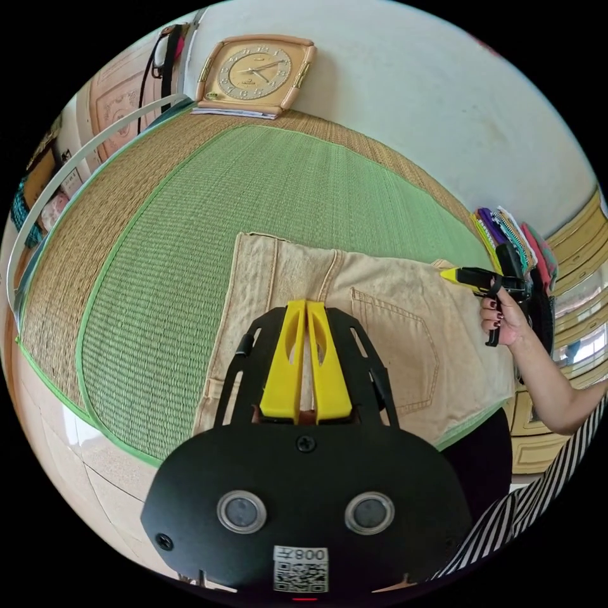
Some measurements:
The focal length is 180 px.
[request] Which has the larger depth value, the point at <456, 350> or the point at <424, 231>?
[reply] the point at <424, 231>
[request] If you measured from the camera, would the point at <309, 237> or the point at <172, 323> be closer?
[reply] the point at <172, 323>
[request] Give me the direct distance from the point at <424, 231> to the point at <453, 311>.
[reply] 29.0 cm
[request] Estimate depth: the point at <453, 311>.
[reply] 37.8 cm
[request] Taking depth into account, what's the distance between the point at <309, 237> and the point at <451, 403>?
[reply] 49.2 cm
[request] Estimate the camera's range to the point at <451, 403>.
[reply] 30.3 cm
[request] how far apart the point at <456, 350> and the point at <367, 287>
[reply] 31.0 cm
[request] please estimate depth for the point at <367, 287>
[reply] 30.8 cm
